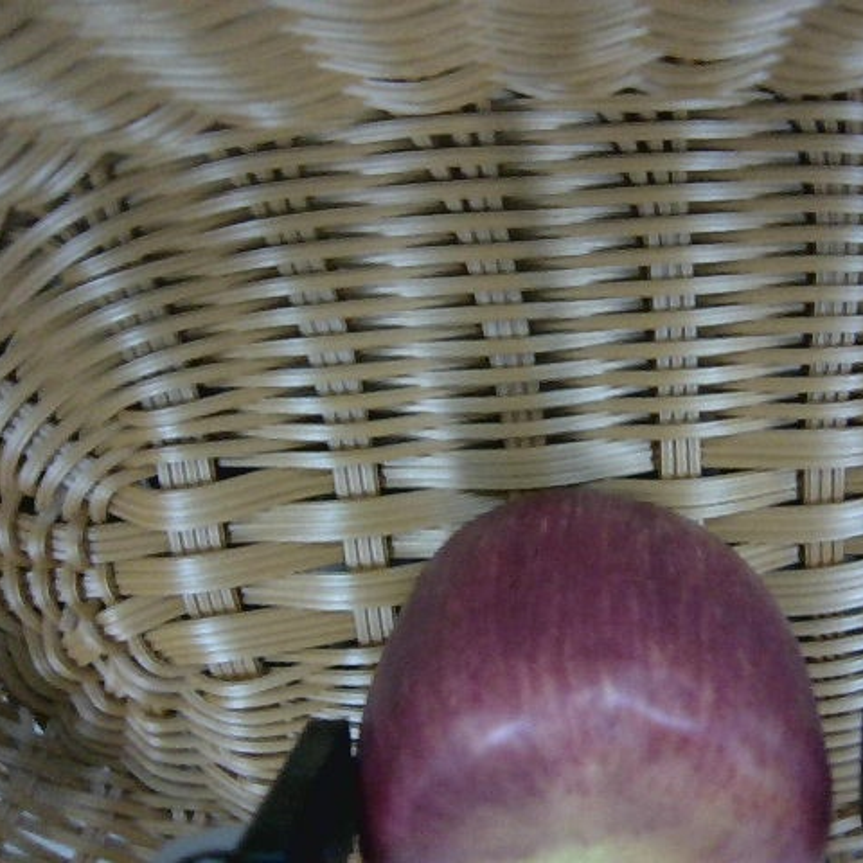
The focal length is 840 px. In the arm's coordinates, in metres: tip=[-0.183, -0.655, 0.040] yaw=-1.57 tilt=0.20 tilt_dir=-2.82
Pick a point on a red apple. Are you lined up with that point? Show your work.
Red apple: at (590, 696)
Going straight down, the gripper lands at: (586, 663)
Gap right in the image ~ -0.007 m
Gap up in the image ~ 0.036 m, after correcting for the viewing angle (in raw pixels, the point is below the landing spot)
Image right, in the arm's axes = (cos(yaw), sin(yaw)) = (cos(-1.57), sin(-1.57)) = (0.001, -1.000)
Image up, in the arm's axes = (-sin(yaw), cos(yaw)) = (1.000, 0.001)
Move = gap right * image right + gap up * image up = -0.007 * (0.001, -1.000) + 0.036 * (1.000, 0.001) = (0.036, 0.007) m
Goal = tip + move = (-0.183, -0.655) + (0.036, 0.007) = (-0.147, -0.648) m
Length of the move = sqrt(0.036**2 + 0.007**2) = 0.037 m
Lined up (within 0.02 m)? 0.037 >= 0.02, so no
